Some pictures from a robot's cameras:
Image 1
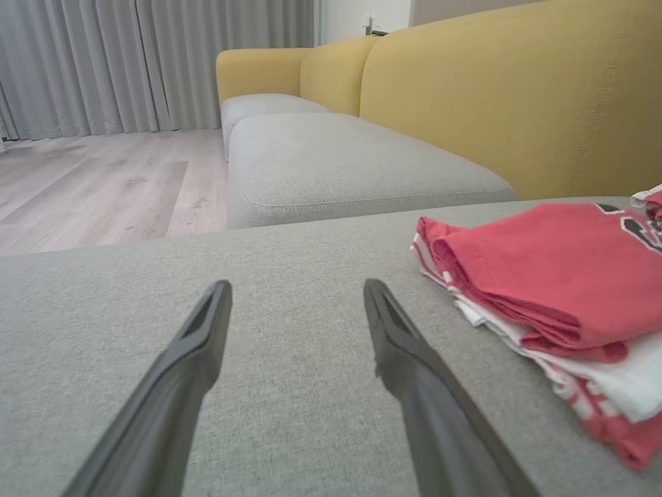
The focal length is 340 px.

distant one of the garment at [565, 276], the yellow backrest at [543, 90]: the yellow backrest
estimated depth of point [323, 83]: 2015 millimetres
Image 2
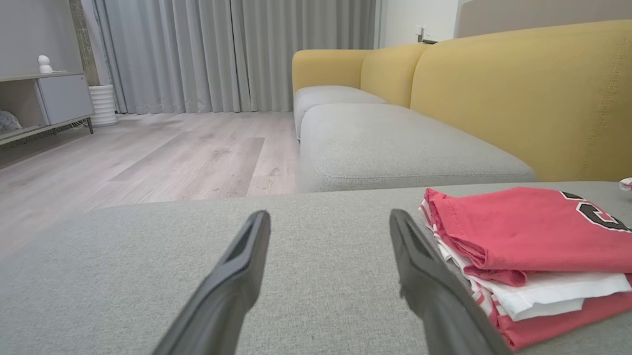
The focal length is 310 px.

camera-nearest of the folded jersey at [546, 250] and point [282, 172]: the folded jersey at [546, 250]
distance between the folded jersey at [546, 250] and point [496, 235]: 40 millimetres
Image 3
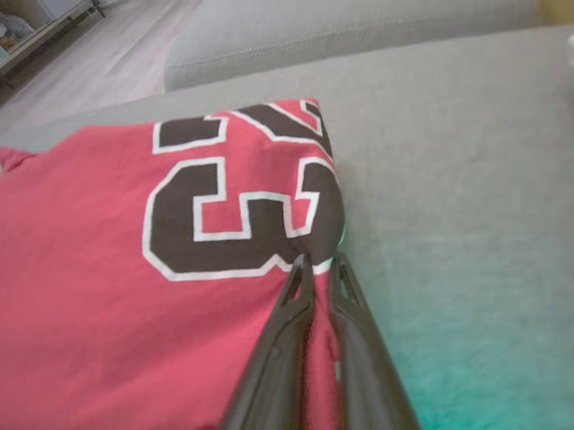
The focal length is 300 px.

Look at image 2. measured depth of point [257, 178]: 1574 millimetres
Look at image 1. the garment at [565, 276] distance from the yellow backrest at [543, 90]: 638 millimetres
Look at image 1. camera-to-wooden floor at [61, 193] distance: 1554 millimetres
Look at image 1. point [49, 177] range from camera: 1806 millimetres
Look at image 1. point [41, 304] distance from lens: 234 millimetres
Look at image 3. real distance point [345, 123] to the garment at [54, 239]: 152 millimetres
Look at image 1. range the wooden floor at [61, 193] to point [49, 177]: 416 millimetres
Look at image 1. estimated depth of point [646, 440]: 155 millimetres
